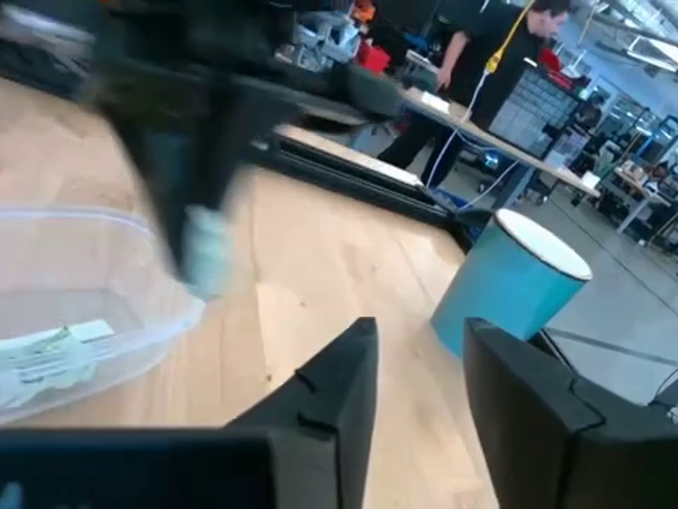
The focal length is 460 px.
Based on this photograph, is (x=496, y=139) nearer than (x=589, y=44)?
Yes

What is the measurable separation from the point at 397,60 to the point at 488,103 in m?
0.53

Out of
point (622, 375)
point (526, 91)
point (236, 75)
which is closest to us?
point (236, 75)

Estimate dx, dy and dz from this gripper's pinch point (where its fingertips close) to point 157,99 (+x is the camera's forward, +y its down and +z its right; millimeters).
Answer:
(61, -74, -84)

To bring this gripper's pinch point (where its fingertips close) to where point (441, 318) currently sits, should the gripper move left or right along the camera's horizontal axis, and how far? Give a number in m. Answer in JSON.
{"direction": "right", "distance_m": 0.074}

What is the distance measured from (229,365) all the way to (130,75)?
0.17 meters

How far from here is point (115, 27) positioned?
0.504 ft

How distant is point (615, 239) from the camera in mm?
4921

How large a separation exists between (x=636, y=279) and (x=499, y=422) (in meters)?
4.81

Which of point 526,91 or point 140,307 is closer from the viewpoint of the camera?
point 140,307

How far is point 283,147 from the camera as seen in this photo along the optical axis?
1.759ft

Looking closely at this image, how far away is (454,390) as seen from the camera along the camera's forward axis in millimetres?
354

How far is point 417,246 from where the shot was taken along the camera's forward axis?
0.54m

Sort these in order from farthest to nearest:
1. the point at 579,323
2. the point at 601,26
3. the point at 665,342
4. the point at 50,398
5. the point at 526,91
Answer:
the point at 601,26, the point at 665,342, the point at 579,323, the point at 526,91, the point at 50,398

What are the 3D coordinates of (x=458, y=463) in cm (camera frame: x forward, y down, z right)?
(29.5, 13.8, 7.9)

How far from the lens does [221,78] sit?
173mm

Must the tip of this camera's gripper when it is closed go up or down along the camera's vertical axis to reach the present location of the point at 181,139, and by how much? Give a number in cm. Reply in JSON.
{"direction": "up", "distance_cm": 6.2}

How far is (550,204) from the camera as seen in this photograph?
483.5cm

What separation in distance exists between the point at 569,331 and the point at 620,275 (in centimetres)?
183.5

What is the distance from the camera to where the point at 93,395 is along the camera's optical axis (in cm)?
22.6

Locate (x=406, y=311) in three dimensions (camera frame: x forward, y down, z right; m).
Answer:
(0.413, 0.052, 0.062)

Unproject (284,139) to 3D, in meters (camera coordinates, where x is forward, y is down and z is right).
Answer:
(0.559, -0.139, -0.064)

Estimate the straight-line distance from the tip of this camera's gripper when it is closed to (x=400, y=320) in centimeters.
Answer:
29.5

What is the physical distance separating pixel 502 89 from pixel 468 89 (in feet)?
0.56

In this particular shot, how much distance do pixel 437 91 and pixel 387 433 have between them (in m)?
2.27

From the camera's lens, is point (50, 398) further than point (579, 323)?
No

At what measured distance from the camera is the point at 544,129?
239.4cm
